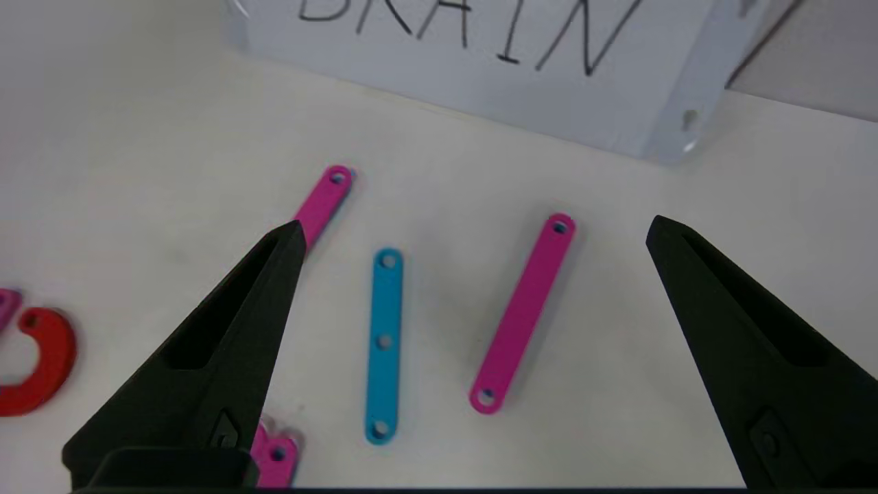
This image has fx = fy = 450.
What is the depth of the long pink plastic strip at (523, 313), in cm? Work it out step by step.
Real size ≈ 2.0 cm
Edge pixels: (507, 306), (537, 320)
Size in the image = √((537 - 507)² + (320 - 306)²) = 33 px
Distance from the camera = focal length · real size / size in the image = 450 · 2.0 / 33 = 27.3 cm
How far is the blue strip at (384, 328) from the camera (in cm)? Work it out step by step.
Real size ≈ 11.9 cm
Edge pixels: (380, 444), (387, 249)
Size in the image = √((387 - 380)² + (444 - 249)²) = 195 px
Distance from the camera = focal length · real size / size in the image = 450 · 11.9 / 195 = 27.5 cm
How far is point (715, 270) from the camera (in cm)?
10.0
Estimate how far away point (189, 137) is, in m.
0.33
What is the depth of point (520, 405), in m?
0.27
